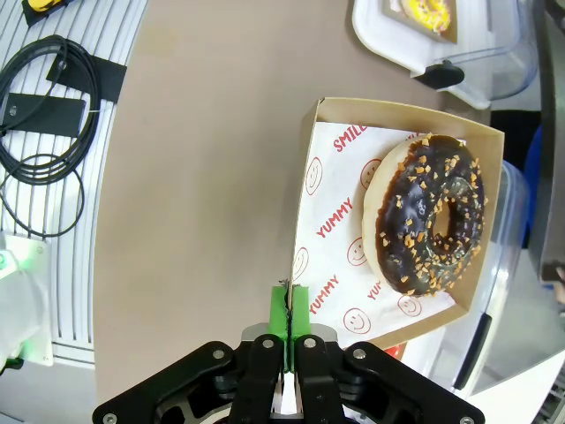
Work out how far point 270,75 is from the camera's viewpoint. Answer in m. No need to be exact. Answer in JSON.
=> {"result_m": 0.36}
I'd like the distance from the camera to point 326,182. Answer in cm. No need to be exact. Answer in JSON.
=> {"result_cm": 16}
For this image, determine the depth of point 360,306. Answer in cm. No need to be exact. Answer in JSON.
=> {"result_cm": 18}
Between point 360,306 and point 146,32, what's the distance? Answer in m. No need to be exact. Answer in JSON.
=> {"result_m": 0.36}
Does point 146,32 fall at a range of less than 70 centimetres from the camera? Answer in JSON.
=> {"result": true}
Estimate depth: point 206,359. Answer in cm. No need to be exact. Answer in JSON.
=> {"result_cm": 9}
